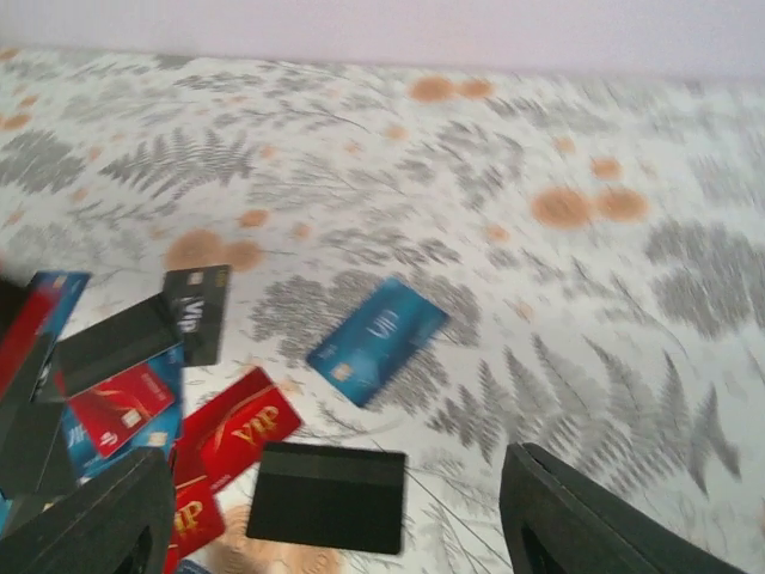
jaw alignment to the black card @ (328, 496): 1 cm left / 15 cm down.
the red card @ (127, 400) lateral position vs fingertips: 14 cm left.
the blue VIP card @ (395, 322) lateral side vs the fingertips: Right.
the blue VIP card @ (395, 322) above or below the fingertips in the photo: Above.
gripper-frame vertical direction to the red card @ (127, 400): Down.
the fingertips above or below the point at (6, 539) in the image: Above.
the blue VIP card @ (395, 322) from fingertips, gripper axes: 3 cm right / 9 cm down / 23 cm forward.
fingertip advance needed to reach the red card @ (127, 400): 20 cm.
